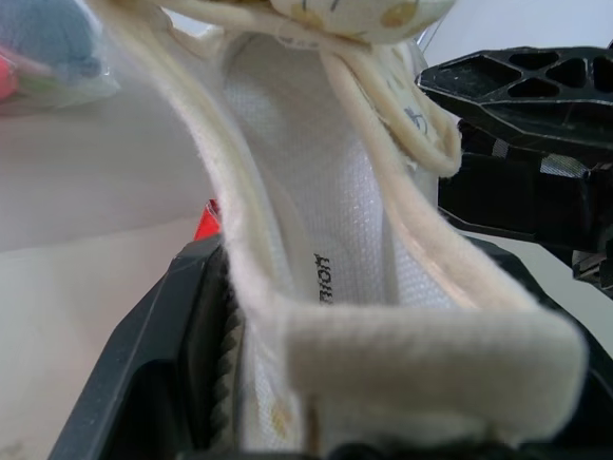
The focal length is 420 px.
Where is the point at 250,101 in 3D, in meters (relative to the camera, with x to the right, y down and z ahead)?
(-0.014, -0.032, 0.102)

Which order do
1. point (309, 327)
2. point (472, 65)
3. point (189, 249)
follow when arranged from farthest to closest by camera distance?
point (472, 65) → point (189, 249) → point (309, 327)

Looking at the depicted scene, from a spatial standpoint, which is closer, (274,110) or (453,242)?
(453,242)

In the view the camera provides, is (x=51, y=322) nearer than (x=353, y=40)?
No

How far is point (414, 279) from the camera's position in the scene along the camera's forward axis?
70 mm

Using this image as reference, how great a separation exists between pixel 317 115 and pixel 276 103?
0.01 meters

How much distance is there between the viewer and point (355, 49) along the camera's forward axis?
3.05 inches

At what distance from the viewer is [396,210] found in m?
0.07

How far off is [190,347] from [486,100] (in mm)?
83

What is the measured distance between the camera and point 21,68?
271 mm

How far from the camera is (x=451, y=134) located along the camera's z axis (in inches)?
3.88

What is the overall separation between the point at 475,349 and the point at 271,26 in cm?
6.4

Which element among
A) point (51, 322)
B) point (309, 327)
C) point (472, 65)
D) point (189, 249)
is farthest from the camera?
point (51, 322)

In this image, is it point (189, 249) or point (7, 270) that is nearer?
point (189, 249)

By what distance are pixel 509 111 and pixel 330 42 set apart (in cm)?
4.6

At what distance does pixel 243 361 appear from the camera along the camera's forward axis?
6.8cm

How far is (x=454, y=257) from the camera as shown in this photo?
6.2 centimetres

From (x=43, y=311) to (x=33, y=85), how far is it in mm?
182

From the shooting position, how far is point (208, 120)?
70mm

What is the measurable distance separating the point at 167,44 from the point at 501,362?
7.7cm

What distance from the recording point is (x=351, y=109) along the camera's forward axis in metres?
0.08

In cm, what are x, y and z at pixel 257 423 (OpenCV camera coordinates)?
(-0.7, 3.0, 6.4)

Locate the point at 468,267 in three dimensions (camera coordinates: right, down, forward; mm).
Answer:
(24, 6, 61)
